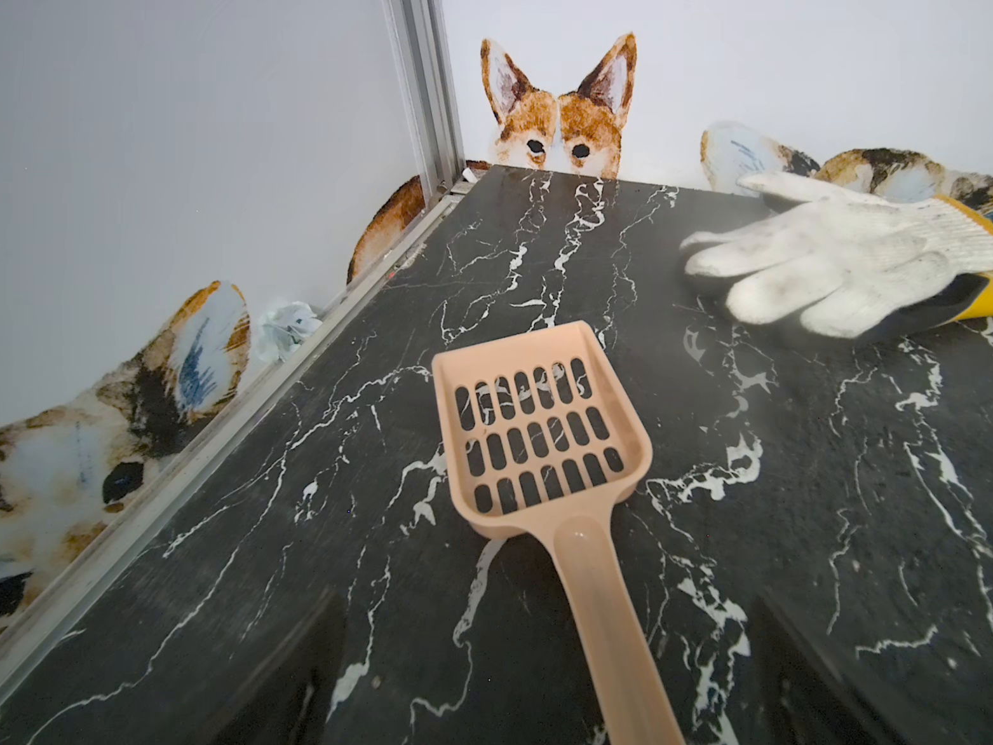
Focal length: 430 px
[request] How far left or right should I steer the arm to line up with the peach slotted scoop at (x=533, y=444)?
[reply] About 10 millimeters left.
[request] What advance is still needed to bring the fingertips level with the peach slotted scoop at (x=533, y=444)?
[reply] About 113 millimeters along the axis.
